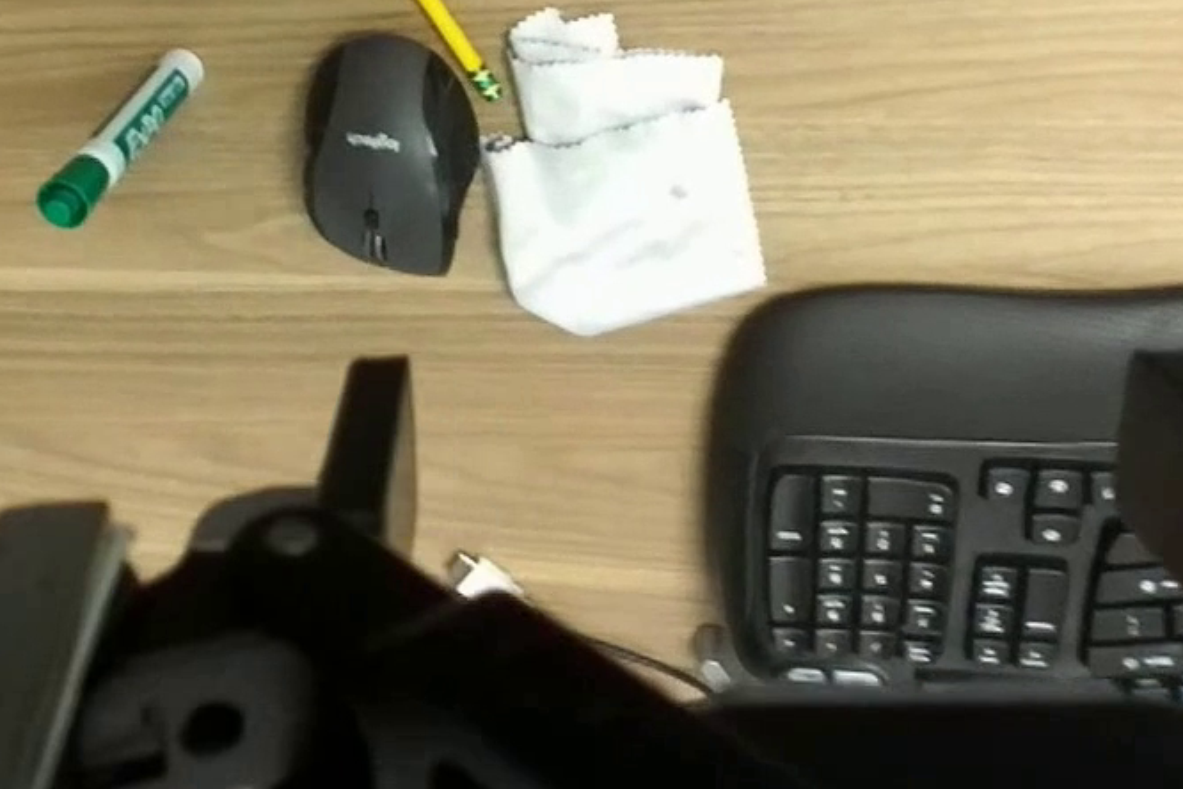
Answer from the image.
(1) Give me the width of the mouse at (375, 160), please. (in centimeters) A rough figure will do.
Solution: Approximately 7 cm.
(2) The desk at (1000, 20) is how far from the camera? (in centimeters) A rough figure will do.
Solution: Looks like 47 cm.
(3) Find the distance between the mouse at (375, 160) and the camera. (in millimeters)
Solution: Its depth is about 490 mm.
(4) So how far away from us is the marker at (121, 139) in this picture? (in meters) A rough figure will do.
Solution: Close to 0.46 m.
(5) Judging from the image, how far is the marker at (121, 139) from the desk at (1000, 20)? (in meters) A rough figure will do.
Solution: Roughly 0.32 m.
